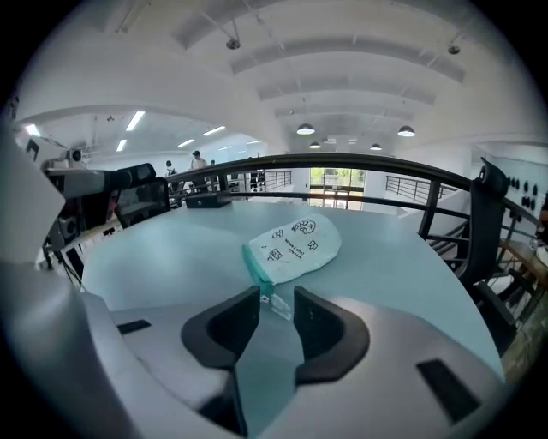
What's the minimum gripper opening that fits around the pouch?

roughly 10.6 cm

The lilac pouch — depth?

This photo doesn't show any lilac pouch.

